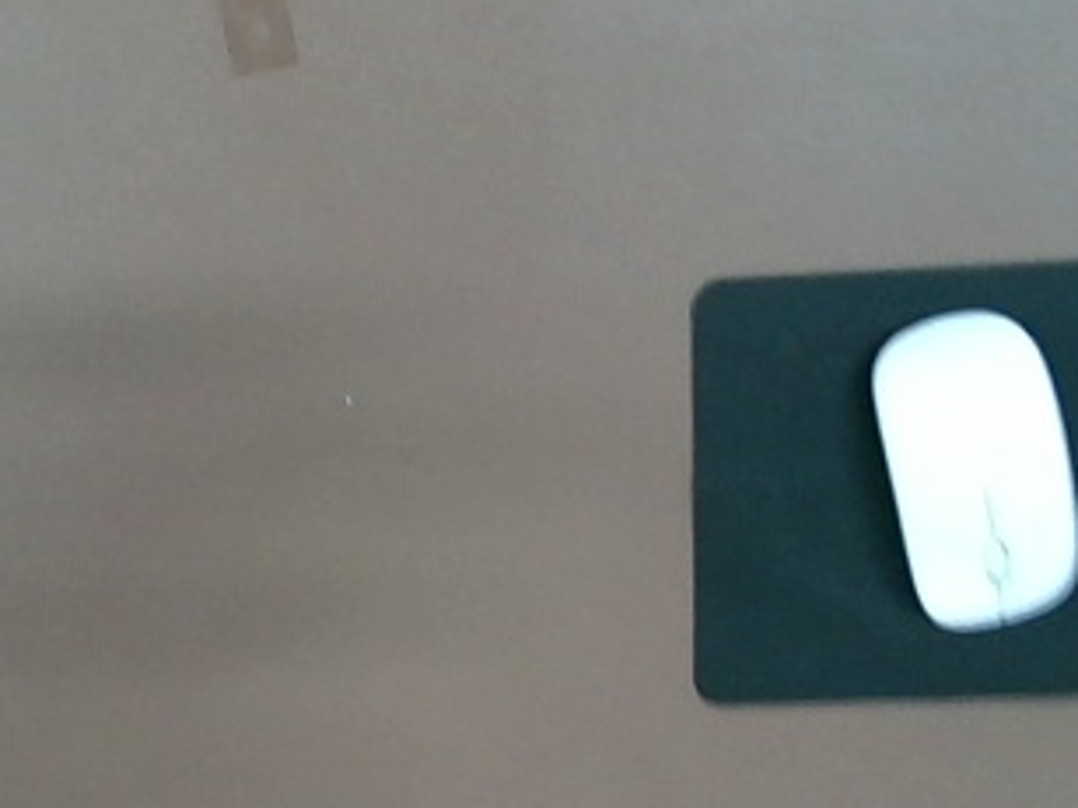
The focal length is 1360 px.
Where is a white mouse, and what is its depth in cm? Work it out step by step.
Location: (964, 386)
Endpoints: (946, 313), (1014, 624)
Span in the image = √((1014 - 946)² + (624 - 313)²) = 318 px
True span ≈ 11.3 cm
Distance = focal length × true span / span in the image = 1360 × 11.3 / 318 = 48.3 cm
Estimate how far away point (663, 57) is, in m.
0.45
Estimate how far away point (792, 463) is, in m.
0.49
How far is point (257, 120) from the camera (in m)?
0.47
